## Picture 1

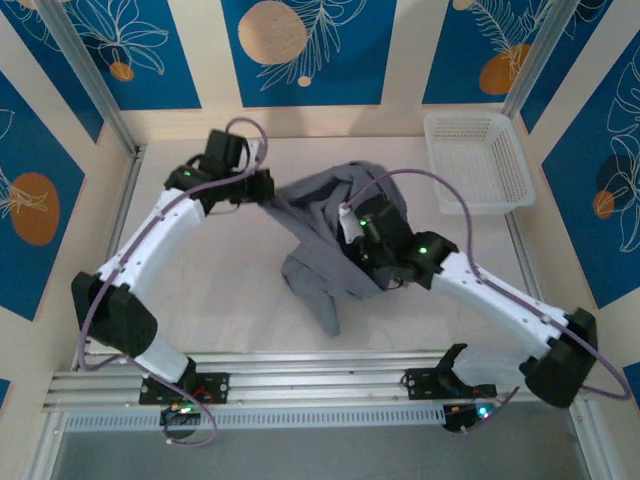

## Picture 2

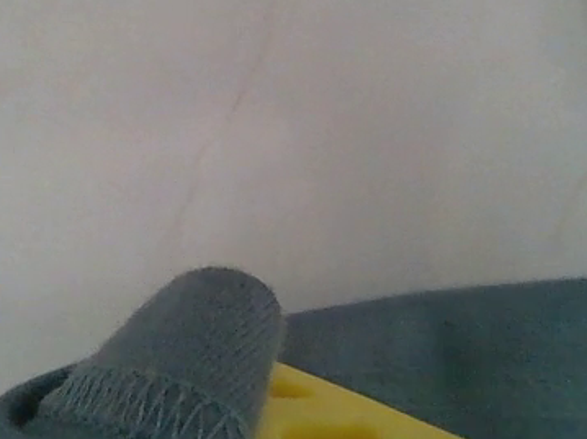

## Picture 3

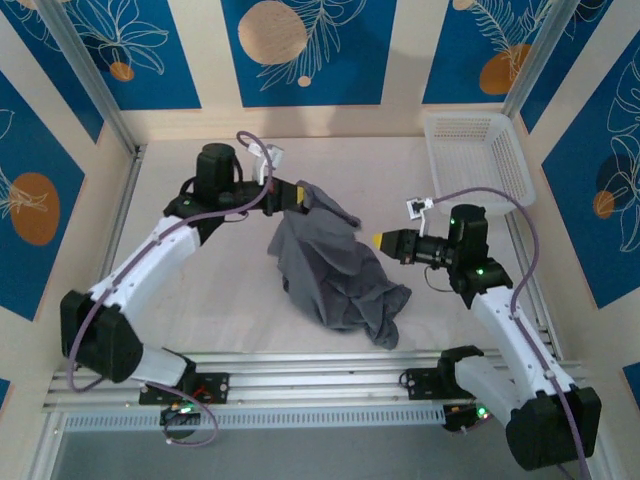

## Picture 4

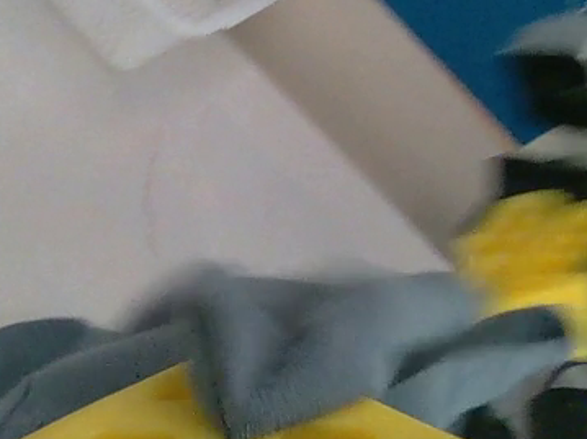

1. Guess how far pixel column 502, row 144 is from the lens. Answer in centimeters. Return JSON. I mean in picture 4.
{"answer_cm": 72.2}
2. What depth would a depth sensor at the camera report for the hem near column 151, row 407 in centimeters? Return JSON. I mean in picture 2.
{"answer_cm": 6.8}
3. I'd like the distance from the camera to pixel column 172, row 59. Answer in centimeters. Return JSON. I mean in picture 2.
{"answer_cm": 34.4}
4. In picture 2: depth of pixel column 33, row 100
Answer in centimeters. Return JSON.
{"answer_cm": 30.5}
